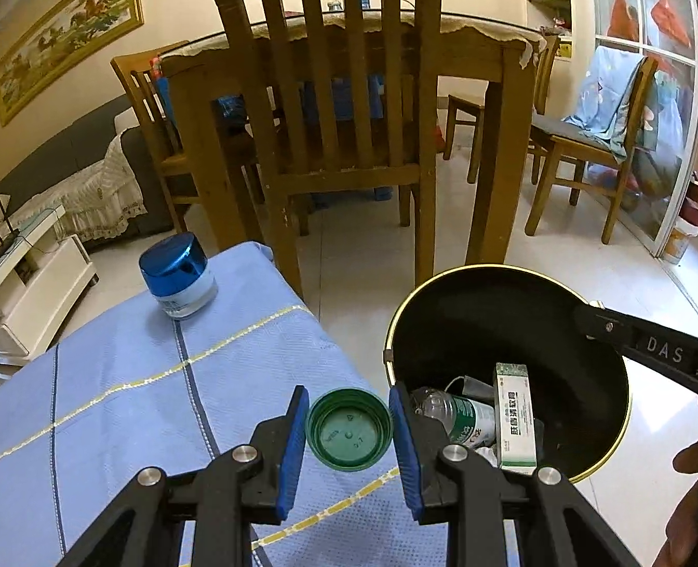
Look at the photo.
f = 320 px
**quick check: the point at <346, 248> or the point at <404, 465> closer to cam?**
That would be the point at <404, 465>.

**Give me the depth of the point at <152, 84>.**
That's 0.841 meters.

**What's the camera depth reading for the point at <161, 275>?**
The point at <161, 275> sits about 0.238 meters away.

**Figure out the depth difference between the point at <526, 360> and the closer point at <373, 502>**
The point at <526, 360> sits 0.221 meters further back.

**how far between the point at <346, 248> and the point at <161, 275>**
Approximately 0.915 meters.

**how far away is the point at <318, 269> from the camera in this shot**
About 1.054 meters from the camera.

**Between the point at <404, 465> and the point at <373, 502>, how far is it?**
About 0.085 meters apart.

